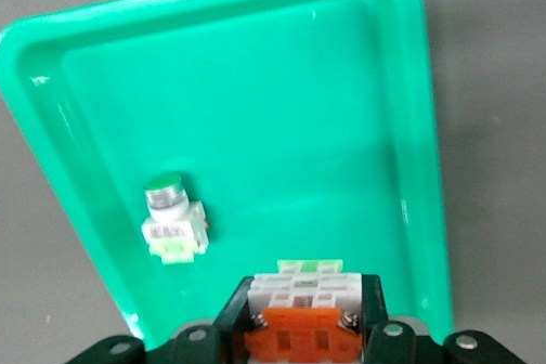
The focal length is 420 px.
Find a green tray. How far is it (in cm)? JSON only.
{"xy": [274, 86], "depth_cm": 28.5}
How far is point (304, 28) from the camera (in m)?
0.268
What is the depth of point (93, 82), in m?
0.286
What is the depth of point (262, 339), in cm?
12.7
